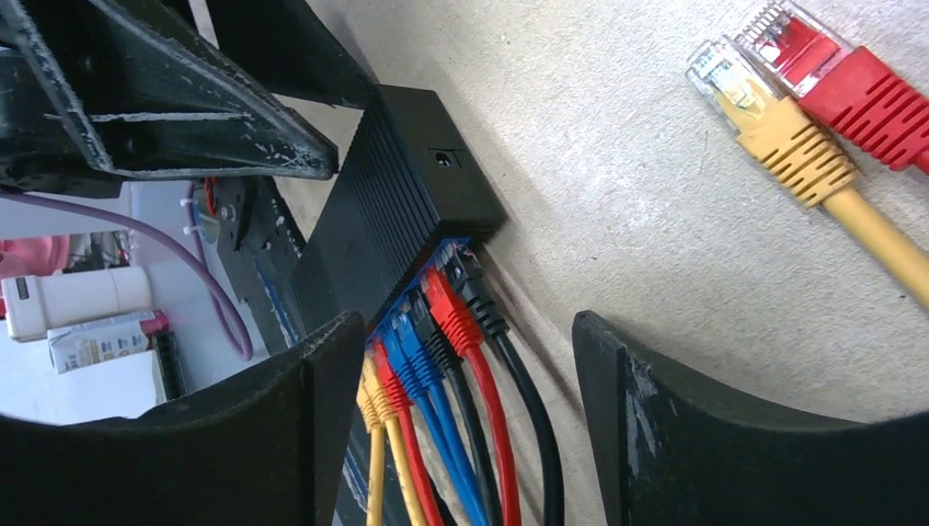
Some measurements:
From the wrist camera view, how far is the red plug at pixel <846, 87> from the fingertips?
1. 0.11 metres
2. 0.05 metres
1. 0.11 metres
Tell me the distance from the viewpoint to the yellow plug at pixel <784, 141>.
1. 0.06 metres
2. 0.10 metres
3. 0.31 metres
4. 0.17 metres
2. 0.10 metres
Which direction and how far sideways to align the fingertips with the yellow plug at pixel <784, 141>?
1. right: 0.07 metres
2. left: 0.07 metres
1. right: 0.07 metres
